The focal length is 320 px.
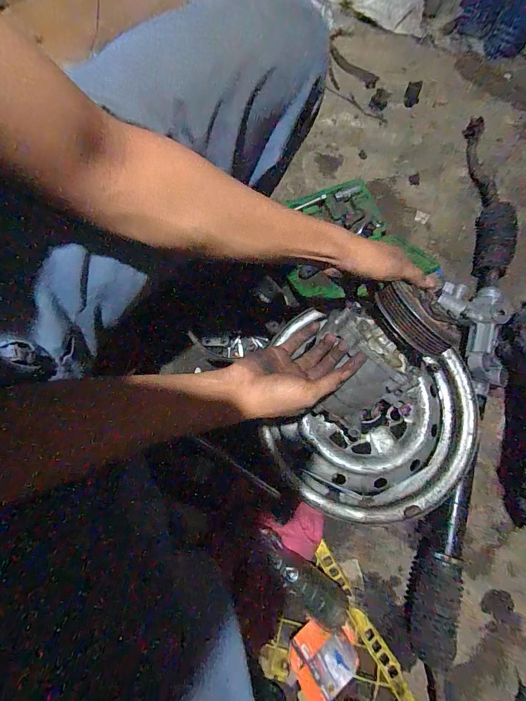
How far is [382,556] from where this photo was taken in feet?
1.969

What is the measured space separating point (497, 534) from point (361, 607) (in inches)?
11.43

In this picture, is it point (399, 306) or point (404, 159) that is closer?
point (399, 306)

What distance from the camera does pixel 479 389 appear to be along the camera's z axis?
1.942 feet

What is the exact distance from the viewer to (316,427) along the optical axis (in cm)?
51.3

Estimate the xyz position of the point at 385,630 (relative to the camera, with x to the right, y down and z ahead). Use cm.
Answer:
(21.0, 47.9, 55.0)

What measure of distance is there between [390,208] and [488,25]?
638mm

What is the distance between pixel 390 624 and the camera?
55.4 cm

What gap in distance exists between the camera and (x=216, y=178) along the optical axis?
0.294 m

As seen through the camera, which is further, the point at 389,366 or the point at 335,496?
the point at 335,496

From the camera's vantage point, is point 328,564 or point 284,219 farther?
point 328,564

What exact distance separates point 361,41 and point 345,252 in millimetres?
977

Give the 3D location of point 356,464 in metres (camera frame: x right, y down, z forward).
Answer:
(0.146, 0.177, 0.500)

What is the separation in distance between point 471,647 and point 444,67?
4.513 feet

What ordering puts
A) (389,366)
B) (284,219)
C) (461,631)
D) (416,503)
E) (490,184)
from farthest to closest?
(490,184) → (461,631) → (416,503) → (389,366) → (284,219)

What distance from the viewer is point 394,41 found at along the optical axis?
0.927 metres

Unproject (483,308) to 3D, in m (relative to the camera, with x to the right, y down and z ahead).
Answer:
(0.440, -0.083, 0.643)

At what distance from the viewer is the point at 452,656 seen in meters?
0.536

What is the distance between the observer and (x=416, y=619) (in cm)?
55.9

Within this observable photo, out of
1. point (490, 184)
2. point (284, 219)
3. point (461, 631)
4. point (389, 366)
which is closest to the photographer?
point (284, 219)

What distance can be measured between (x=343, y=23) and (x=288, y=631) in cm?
143.4

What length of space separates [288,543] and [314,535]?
56 millimetres

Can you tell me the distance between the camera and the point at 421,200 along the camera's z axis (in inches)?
30.95
